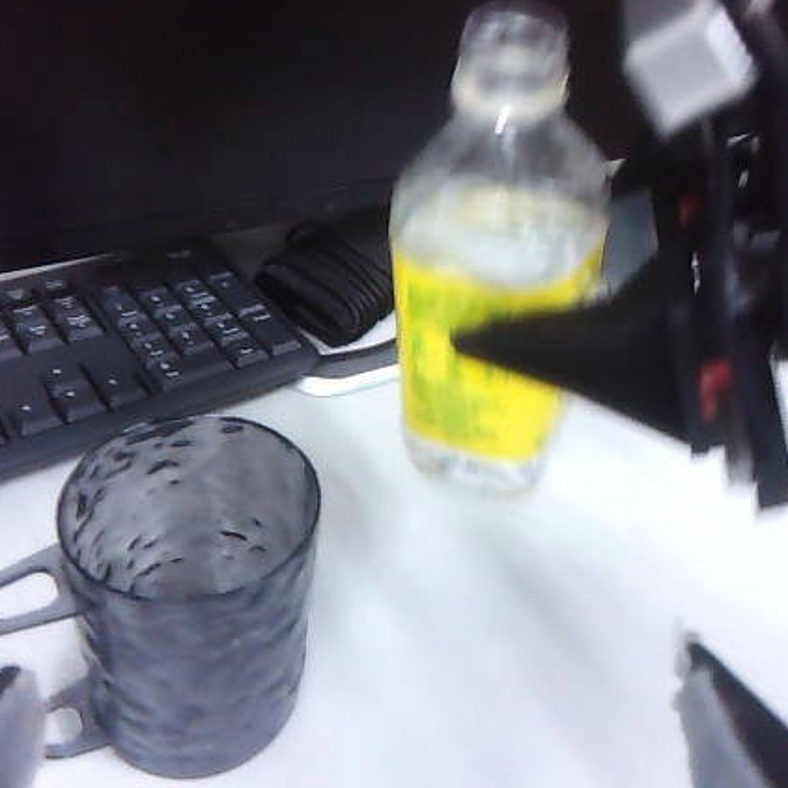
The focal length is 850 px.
(1) To slide the cup horizontally in the image until it touches the bottle at (501, 204), which way does the cup move, left or right?
Solution: right
(2) If something were placed exactly halfway between the cup and the bottle at (501, 204), would it appear to the right of the cup?
Solution: yes
(3) Treating the picture as a map oriented with south at the top, which is further south: the bottle at (501, 204) or the cup?
Solution: the bottle
